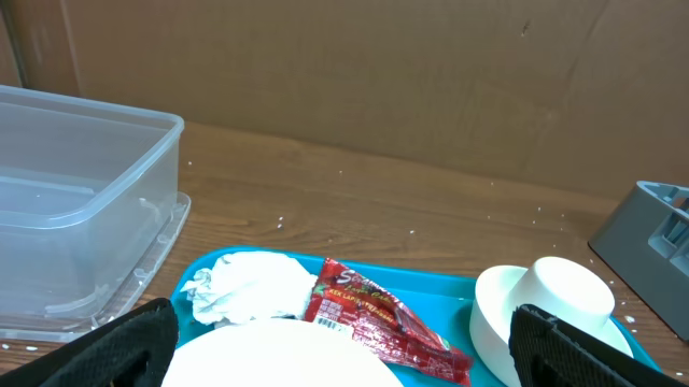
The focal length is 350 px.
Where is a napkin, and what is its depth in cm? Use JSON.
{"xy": [245, 284], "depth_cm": 26.9}
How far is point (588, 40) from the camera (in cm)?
51.8
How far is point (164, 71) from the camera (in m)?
0.563
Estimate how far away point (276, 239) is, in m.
0.378
